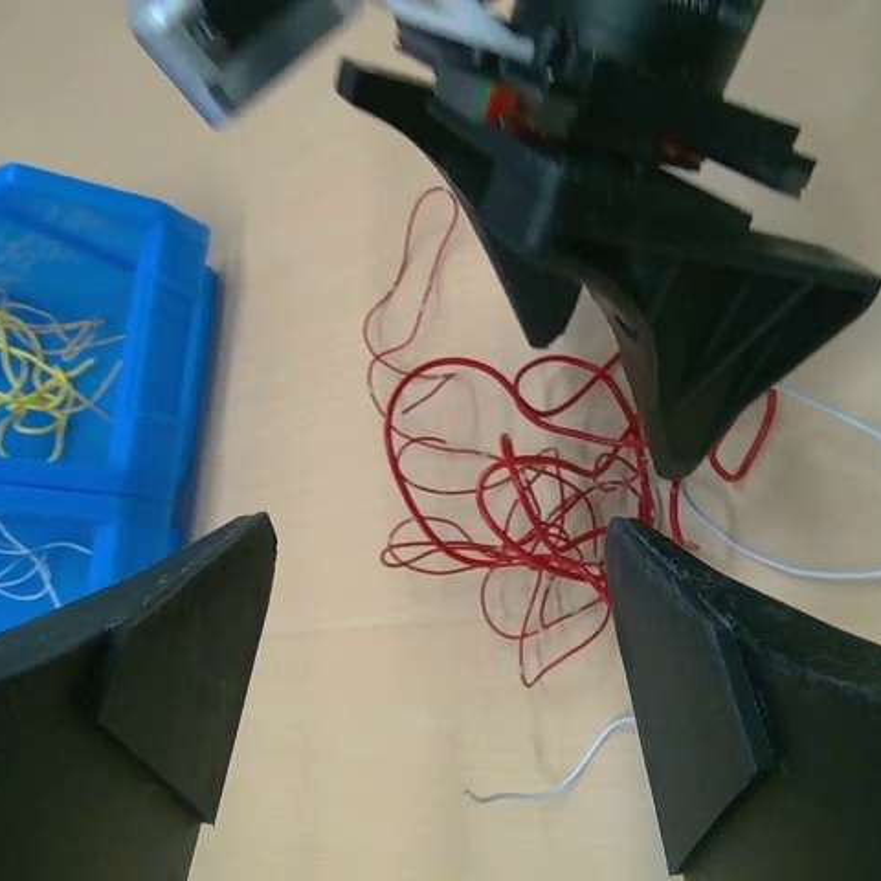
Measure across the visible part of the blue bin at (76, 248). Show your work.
Real size ≈ 15.0 cm
Edges: (23, 486), (52, 175)
Size in pixels = √((52 - 23)² + (486 - 175)²) = 312 px
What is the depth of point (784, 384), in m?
0.26
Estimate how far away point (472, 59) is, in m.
0.15
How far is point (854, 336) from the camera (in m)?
0.25
